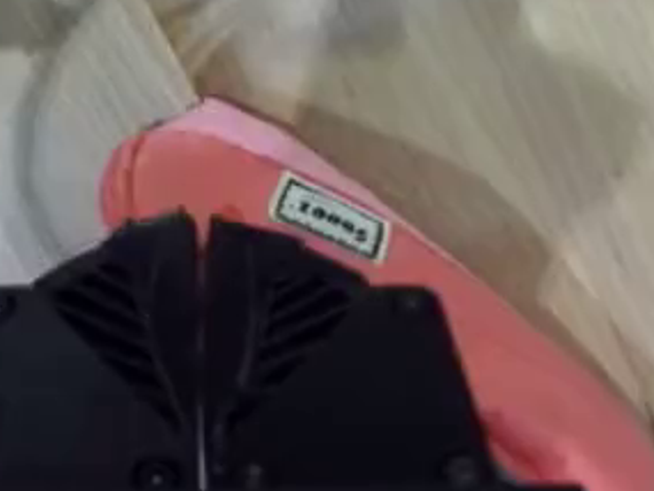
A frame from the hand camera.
From where this photo was taken, how far away is the small white sewn label near (x=327, y=212)? (in millimeters)
256 mm

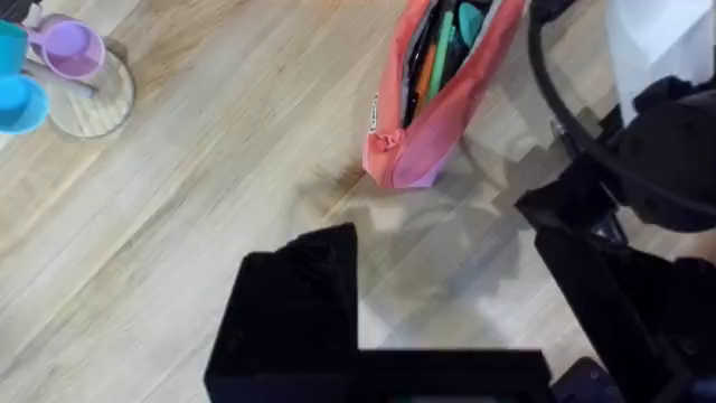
From where this photo was taken, how far away is the green pen near (x=444, y=50)? (in millimeters)
390 mm

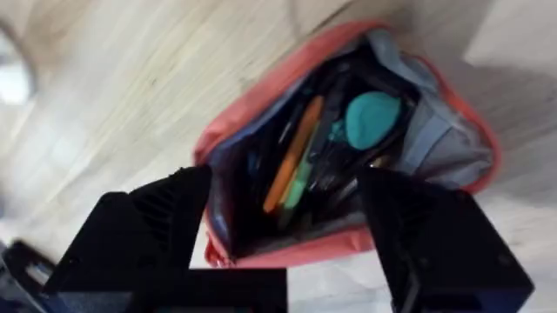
From where this photo was taken, how far away is the green pen near (x=299, y=188)? (in millimeters)
237 mm

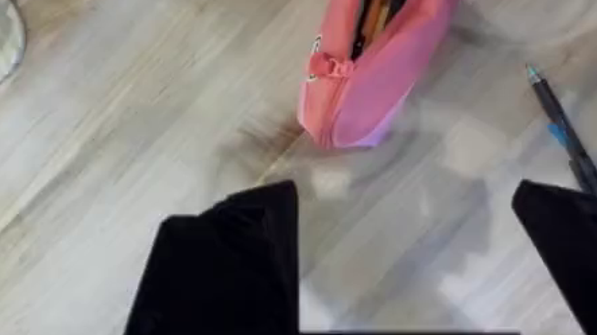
From where this photo was taken, how far away is the dark pen near (x=562, y=133)? (in millimeters)
420 mm

